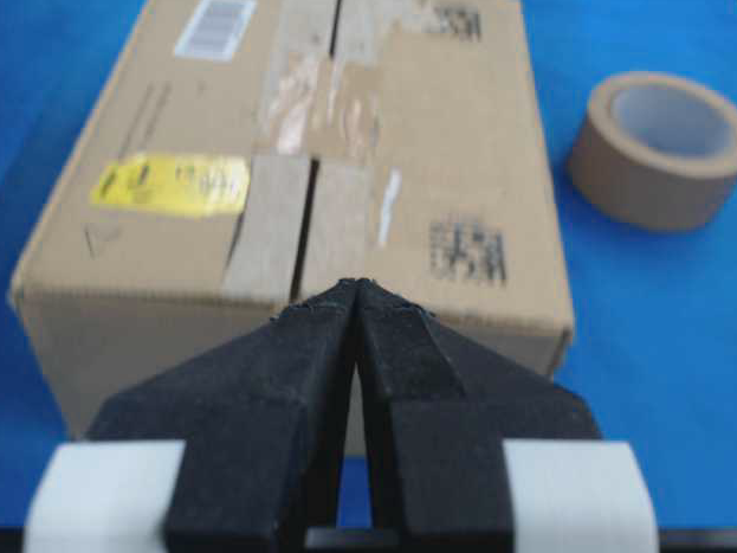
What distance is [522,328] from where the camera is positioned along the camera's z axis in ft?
0.59

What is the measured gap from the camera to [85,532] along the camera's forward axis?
0.06 meters

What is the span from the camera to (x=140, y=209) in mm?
194

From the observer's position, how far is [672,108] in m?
0.32

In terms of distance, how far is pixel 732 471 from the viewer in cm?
23.1

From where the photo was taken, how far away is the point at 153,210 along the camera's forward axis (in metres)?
0.19

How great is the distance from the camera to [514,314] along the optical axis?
0.18 metres

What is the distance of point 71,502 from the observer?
2.37 inches

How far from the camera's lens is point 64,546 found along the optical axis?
0.06 m
